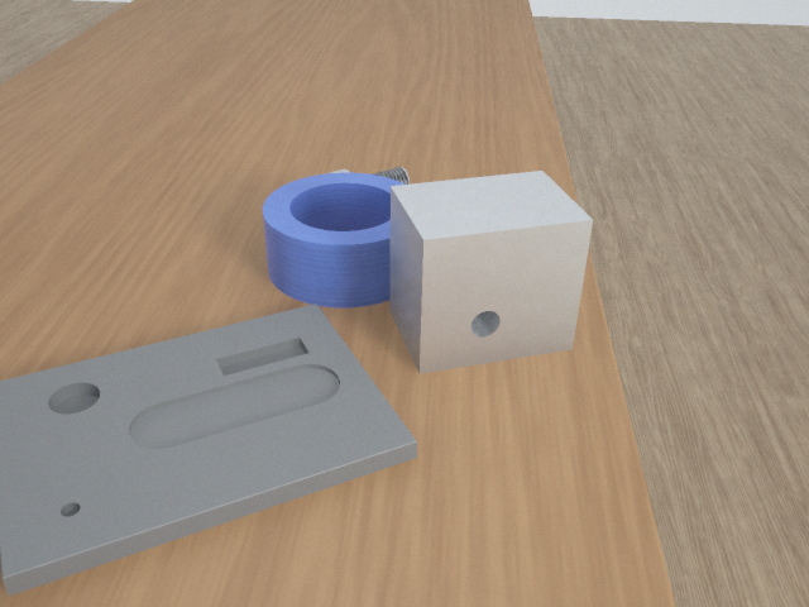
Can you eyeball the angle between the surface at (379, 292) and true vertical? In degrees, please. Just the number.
0
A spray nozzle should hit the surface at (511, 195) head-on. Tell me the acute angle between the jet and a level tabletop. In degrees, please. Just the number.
90
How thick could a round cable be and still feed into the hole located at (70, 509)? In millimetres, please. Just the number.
9
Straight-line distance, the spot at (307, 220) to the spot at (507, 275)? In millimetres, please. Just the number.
193
